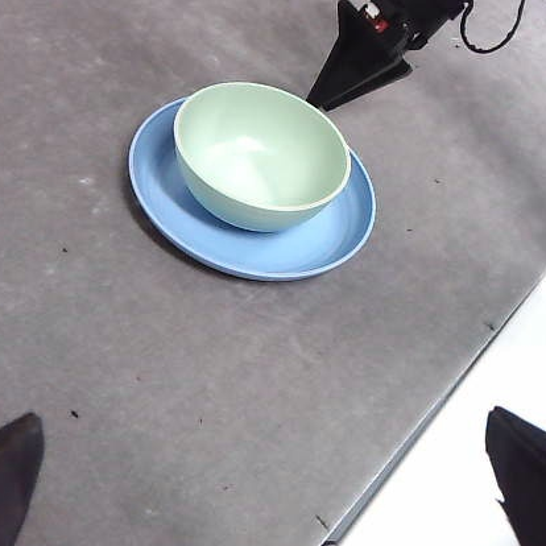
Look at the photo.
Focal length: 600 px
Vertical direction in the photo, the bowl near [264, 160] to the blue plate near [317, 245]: down.
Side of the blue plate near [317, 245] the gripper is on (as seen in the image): left
